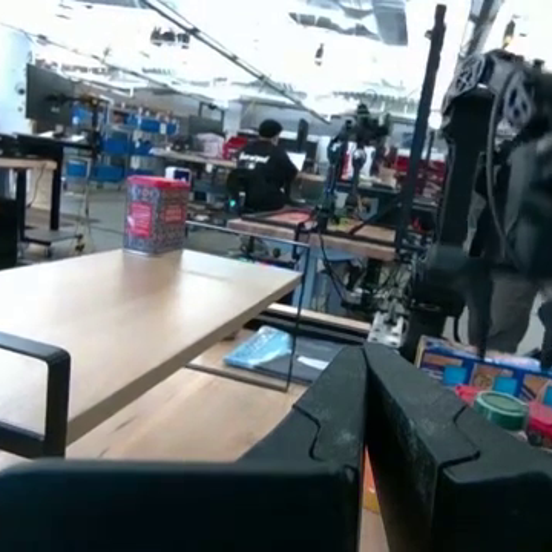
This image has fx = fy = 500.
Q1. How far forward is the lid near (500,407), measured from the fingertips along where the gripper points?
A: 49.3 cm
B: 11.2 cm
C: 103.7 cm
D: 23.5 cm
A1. D

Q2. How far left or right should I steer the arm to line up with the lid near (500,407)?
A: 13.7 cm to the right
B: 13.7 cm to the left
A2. A

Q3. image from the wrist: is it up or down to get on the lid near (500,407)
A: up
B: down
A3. B

